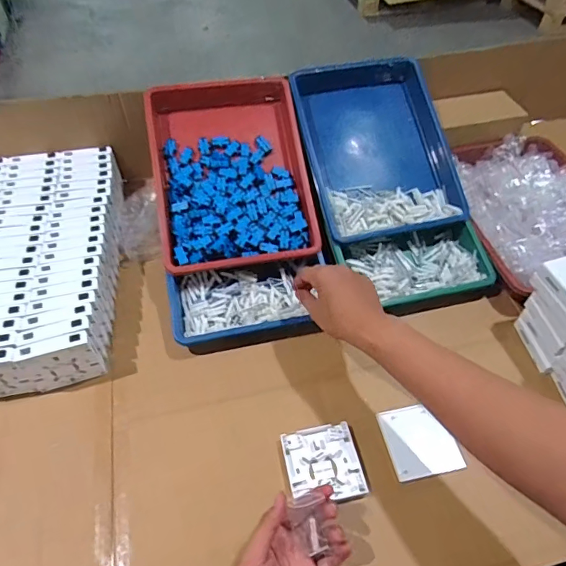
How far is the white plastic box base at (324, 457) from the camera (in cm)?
53.6
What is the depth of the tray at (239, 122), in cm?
71.0
